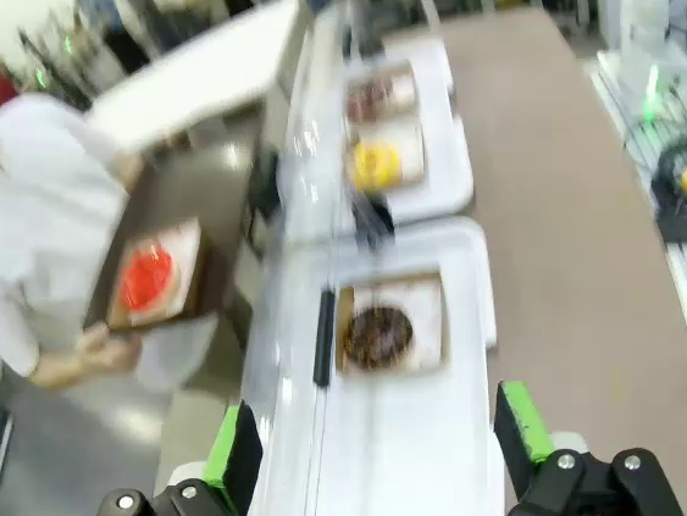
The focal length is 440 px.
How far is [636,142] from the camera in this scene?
2.419ft

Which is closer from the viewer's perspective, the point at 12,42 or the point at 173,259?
the point at 173,259

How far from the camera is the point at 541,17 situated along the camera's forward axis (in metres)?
0.811

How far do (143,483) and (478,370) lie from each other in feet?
5.703

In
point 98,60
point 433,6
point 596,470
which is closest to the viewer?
point 596,470

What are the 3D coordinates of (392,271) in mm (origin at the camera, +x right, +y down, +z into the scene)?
(67, 18, 607)

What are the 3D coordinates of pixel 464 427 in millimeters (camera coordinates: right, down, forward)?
(140, 194, 471)

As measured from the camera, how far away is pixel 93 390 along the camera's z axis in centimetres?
204.4

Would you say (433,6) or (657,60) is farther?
(433,6)

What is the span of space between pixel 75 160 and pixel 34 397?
246.5 cm

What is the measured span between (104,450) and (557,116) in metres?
2.233

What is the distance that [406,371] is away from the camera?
0.538 metres

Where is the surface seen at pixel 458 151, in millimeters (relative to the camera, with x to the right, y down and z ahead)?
(180, -168, 668)

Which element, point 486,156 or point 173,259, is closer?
point 173,259

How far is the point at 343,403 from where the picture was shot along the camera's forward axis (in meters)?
0.546

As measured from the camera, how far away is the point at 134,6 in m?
3.644

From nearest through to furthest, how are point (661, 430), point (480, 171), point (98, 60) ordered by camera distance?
point (661, 430), point (480, 171), point (98, 60)

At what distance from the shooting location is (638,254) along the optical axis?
0.493 m

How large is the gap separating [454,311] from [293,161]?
28.3 cm

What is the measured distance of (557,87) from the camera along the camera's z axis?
69.2 cm

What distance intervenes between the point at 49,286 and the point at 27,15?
429.7cm

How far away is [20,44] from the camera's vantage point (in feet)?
10.222

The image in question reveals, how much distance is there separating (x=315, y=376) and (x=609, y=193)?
0.492m
